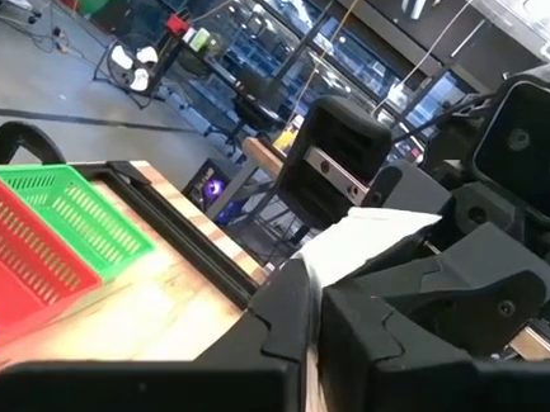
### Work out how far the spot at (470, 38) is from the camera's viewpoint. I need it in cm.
421.7 cm

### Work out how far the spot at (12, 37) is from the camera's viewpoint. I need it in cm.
333.5 cm

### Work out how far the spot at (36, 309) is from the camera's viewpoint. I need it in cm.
36.6 cm

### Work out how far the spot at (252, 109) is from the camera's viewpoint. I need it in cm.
413.1 cm

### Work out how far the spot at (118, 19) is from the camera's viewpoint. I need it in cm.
453.9 cm

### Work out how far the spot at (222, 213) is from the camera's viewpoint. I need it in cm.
222.3 cm

